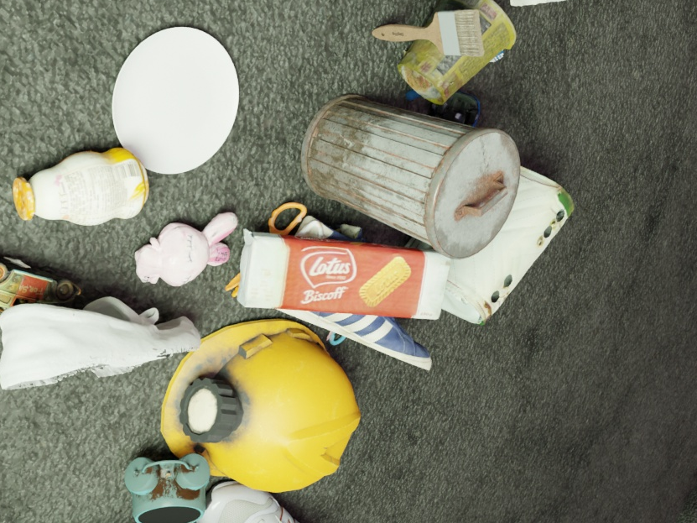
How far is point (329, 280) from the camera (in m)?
0.790
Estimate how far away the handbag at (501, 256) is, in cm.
99.1
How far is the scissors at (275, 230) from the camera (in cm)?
83.0
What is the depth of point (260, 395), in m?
0.811
